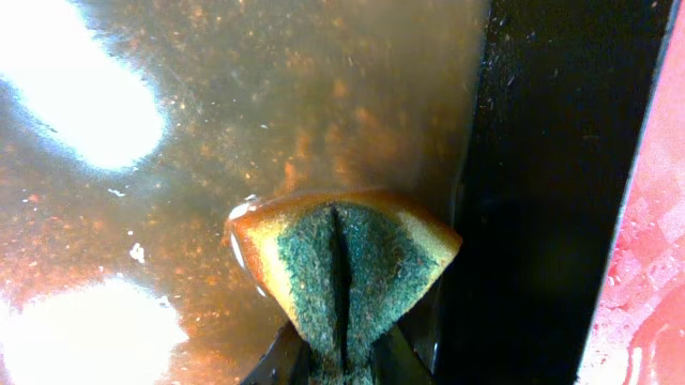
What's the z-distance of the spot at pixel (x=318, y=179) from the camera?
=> 8.7 centimeters
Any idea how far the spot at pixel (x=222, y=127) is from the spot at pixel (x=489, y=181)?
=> 6.4 centimeters
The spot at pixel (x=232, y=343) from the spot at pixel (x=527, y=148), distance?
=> 8.7 centimeters
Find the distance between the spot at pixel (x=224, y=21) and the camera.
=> 7.6 centimeters
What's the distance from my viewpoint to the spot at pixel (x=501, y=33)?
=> 7.9 centimeters
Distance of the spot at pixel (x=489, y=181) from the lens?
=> 8.2 centimeters
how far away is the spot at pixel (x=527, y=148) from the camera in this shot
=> 7.1 centimeters
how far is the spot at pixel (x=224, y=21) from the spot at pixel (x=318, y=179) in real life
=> 4.1 centimeters
